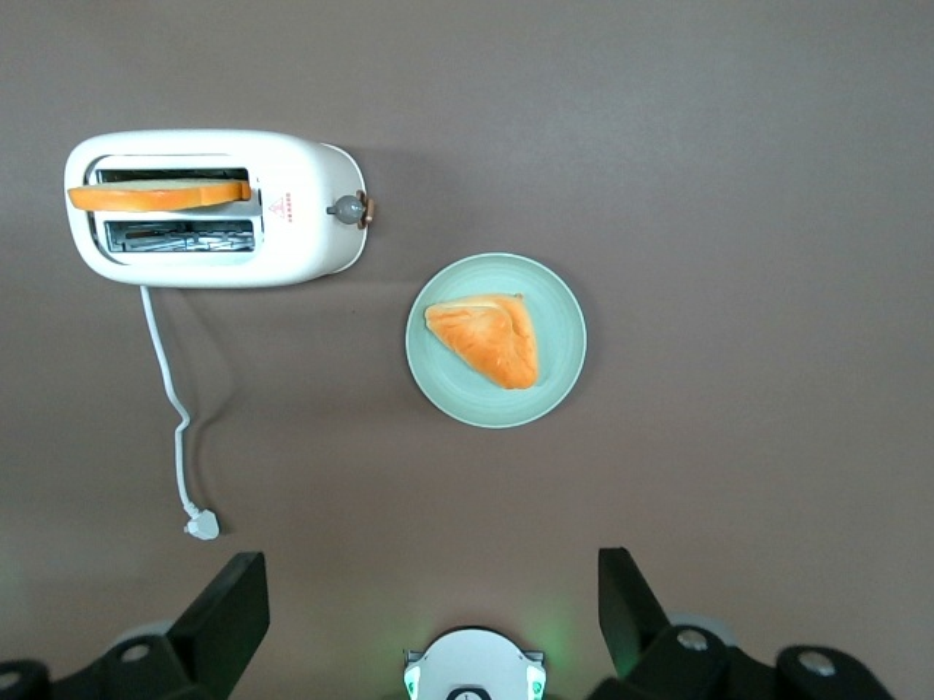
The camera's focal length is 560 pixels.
Operator: If this shot were printed on clear film and looked at from the back, would the bread slice at <488, 328> appear on the left or right of the toaster at <294, 225>?
Robot: left
Operator: Which way does the bread slice at <488, 328> slide in the picture if it's pulled away from the toaster at <294, 225>, left or right?
Robot: right
